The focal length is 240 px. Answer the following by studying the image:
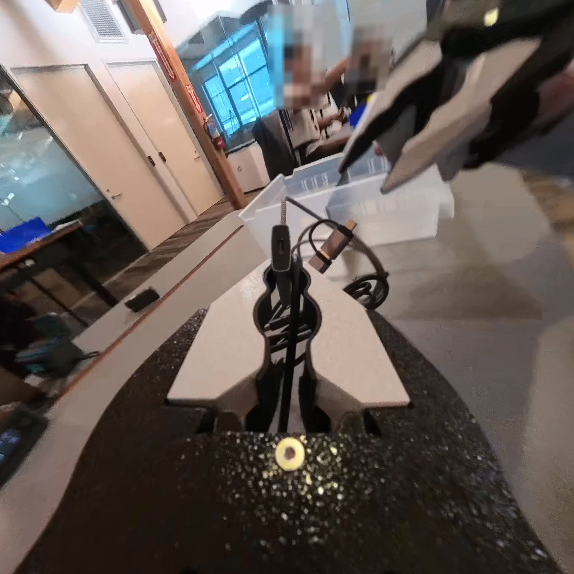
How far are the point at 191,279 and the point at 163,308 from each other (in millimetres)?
90

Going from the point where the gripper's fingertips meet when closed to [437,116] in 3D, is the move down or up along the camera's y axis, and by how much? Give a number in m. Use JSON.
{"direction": "up", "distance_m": 0.084}

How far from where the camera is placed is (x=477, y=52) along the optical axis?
157 mm

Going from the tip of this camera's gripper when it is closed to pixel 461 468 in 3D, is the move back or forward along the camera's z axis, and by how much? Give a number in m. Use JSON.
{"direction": "back", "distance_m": 0.101}

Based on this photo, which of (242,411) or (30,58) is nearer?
(242,411)

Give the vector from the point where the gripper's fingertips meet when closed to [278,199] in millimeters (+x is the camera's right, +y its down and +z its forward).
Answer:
(-18, -166, 349)

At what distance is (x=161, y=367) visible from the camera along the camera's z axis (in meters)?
0.072

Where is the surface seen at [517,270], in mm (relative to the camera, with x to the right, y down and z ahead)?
(227, -16, 237)

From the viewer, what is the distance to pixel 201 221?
4347 millimetres

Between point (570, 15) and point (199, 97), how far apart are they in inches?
247.23

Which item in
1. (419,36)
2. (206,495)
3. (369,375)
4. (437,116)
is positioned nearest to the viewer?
(206,495)

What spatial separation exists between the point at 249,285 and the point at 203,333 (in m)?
0.033

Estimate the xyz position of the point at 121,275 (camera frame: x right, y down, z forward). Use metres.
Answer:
(-2.375, -0.161, 3.456)

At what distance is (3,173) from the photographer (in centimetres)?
263.6

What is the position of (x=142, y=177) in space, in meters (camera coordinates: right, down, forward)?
(-2.319, -1.758, 3.863)

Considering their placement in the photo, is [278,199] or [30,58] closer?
[278,199]

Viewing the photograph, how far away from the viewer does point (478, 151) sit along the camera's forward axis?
17.7 centimetres

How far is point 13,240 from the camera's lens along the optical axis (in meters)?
1.378

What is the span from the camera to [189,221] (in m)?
4.500

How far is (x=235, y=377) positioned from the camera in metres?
0.069

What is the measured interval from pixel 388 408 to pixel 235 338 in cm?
5.0

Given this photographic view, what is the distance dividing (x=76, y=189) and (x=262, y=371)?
4353 millimetres

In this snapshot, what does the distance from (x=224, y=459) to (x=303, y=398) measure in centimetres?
17.8

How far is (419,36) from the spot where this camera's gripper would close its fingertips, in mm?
191

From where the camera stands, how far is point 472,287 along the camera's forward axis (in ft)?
0.790

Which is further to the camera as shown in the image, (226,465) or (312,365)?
(312,365)

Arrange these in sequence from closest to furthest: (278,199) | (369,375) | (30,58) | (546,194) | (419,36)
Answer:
(369,375) < (419,36) < (278,199) < (546,194) < (30,58)
